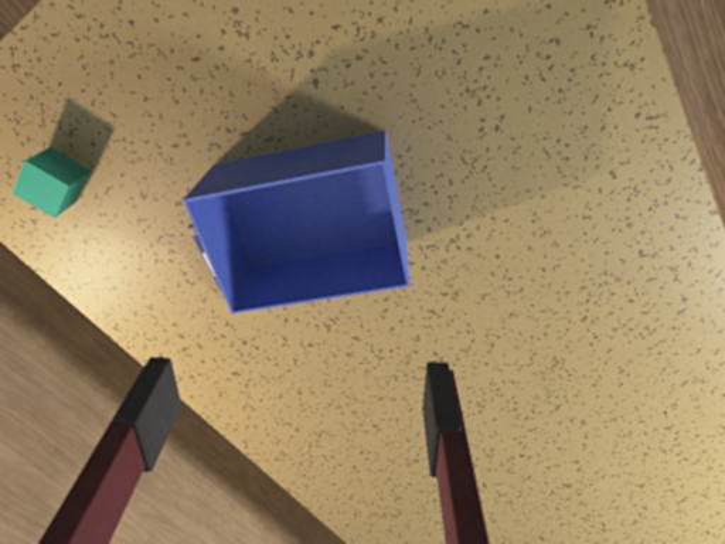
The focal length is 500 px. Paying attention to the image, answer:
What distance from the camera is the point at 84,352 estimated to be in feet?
2.611

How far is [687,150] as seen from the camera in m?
0.452

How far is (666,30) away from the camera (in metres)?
1.130

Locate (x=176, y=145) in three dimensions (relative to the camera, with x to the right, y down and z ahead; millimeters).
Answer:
(-174, -118, 469)

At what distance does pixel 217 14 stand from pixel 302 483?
23.73 inches

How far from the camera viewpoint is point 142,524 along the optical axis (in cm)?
74.2

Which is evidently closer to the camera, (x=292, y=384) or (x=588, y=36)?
(x=588, y=36)

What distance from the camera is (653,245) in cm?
50.2

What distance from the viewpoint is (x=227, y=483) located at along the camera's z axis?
3.021ft

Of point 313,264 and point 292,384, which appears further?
point 292,384

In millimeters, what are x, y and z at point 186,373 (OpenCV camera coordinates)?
(-218, 125, 619)

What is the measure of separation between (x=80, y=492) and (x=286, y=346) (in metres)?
0.503

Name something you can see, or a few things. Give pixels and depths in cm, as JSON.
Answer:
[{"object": "cube", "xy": [51, 182], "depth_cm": 45.0}, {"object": "bin", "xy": [302, 224], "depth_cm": 50.3}]

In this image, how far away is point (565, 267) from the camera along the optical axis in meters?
0.519

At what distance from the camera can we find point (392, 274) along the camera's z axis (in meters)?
0.461

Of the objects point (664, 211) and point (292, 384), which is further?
point (292, 384)

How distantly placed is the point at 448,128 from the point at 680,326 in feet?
1.139

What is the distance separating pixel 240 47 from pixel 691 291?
1.663 ft
